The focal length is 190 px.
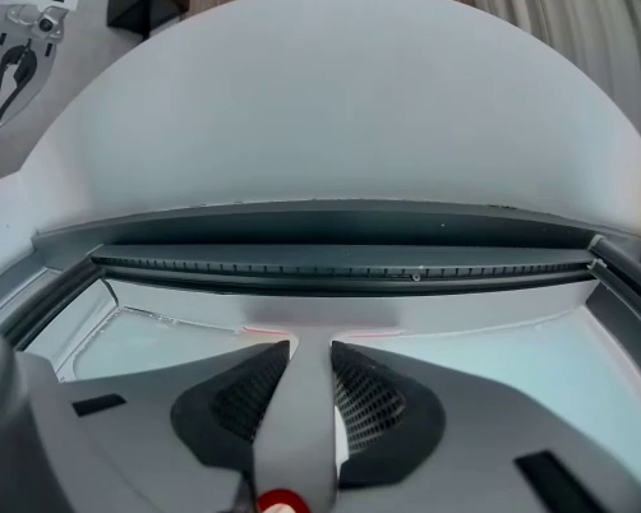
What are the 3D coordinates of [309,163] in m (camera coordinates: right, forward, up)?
(-0.011, 0.196, 0.101)

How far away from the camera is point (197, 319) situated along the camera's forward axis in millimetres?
198

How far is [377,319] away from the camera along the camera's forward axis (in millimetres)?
173

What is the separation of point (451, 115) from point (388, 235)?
155 mm

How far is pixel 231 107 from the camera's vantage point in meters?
0.167

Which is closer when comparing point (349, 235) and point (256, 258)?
point (256, 258)

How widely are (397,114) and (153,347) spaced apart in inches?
14.76

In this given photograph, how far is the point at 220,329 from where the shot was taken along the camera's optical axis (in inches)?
7.84

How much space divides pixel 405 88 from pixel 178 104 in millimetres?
265

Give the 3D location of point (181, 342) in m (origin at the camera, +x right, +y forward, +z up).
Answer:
(-0.156, 0.180, -0.101)

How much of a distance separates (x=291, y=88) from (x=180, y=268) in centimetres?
22.3

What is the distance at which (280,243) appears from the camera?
7.66 inches

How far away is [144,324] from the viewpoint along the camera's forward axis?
193 millimetres

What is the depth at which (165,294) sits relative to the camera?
0.603 feet

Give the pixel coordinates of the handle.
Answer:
[298,429]

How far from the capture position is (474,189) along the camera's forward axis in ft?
0.639

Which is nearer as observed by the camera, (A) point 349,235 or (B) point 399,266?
(B) point 399,266
